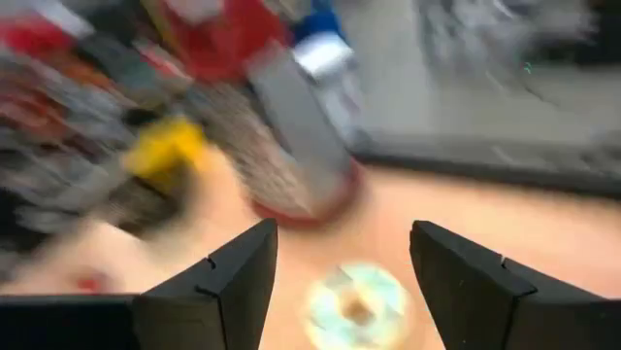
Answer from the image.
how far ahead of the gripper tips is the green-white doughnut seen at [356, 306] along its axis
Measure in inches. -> About 3.5 in along the axis.
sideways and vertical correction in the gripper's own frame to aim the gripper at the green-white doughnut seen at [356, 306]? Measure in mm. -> It's 22 mm to the right and 116 mm down.
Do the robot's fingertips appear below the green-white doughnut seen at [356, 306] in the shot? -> No.
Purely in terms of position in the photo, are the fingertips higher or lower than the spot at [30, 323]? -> The fingertips are higher in the photo.
